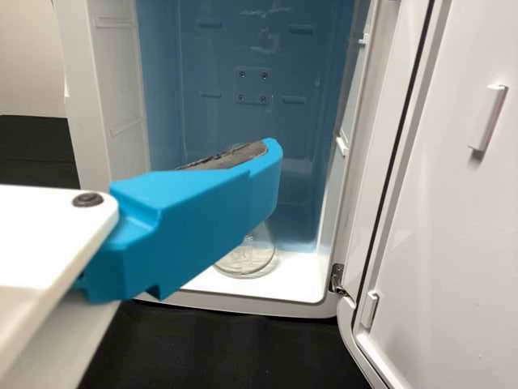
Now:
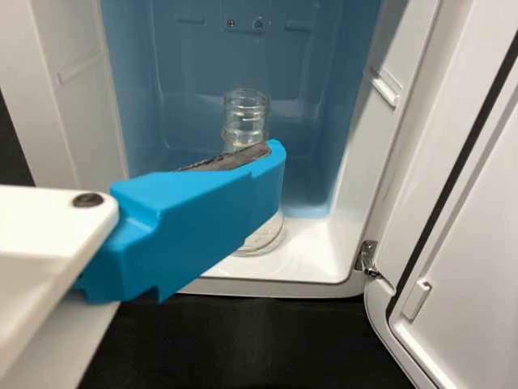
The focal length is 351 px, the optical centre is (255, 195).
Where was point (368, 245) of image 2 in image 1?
[338, 268]
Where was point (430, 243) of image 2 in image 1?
[373, 258]
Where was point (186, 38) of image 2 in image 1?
[207, 108]
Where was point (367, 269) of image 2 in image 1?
[336, 287]
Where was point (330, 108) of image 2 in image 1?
[320, 162]
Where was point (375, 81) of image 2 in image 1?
[337, 139]
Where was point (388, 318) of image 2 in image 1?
[352, 330]
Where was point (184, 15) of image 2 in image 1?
[206, 92]
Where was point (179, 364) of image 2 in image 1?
[177, 360]
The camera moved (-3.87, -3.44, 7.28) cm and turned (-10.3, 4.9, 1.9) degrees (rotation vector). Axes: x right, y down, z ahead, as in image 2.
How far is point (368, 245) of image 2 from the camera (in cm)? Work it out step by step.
In image 1: (338, 268)
Lens distortion: small
Corrected for the turn = (338, 268) rotated by (10.3, -4.9, -1.9) degrees = (307, 201)
Disparity in x = 307 - 368 = -61 px
Pixels from centre = 307 - 255 = 52 px
Depth = (focal length * move right - pixels from centre * move ahead) / disparity = (351 * (-3.87) - 52 * 7.28) / (-61) = (-1358.37 - 378.56) / (-61) = -1736.93 / (-61) = 28.5 cm
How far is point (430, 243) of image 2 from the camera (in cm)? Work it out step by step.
In image 1: (373, 258)
Lens distortion: small
Corrected for the turn = (373, 258) rotated by (10.3, -4.9, -1.9) degrees = (340, 190)
Disparity in x = 340 - 430 = -90 px
Pixels from centre = 340 - 255 = 85 px
Depth = (focal length * move right - pixels from centre * move ahead) / disparity = (351 * (-3.87) - 85 * 7.28) / (-90) = (-1358.37 - 618.8) / (-90) = -1977.17 / (-90) = 22.0 cm
